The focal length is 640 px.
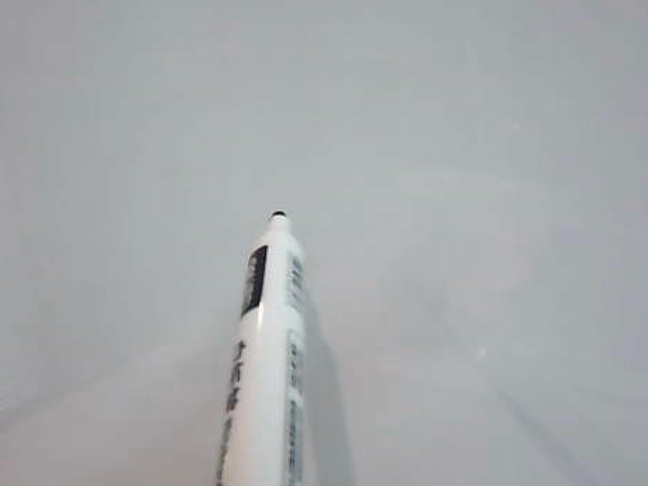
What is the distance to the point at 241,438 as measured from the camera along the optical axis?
106mm

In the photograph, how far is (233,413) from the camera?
0.113 metres

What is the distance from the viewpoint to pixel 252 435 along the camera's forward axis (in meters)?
0.107

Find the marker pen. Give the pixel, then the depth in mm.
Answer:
(262, 396), 114 mm

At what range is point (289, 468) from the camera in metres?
0.104
